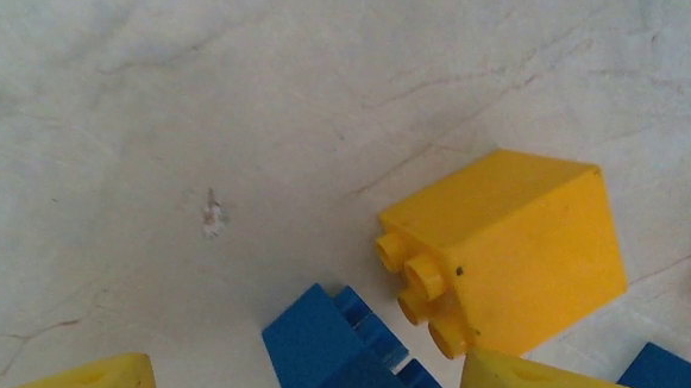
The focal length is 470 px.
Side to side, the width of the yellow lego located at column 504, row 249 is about 4.9 centimeters.
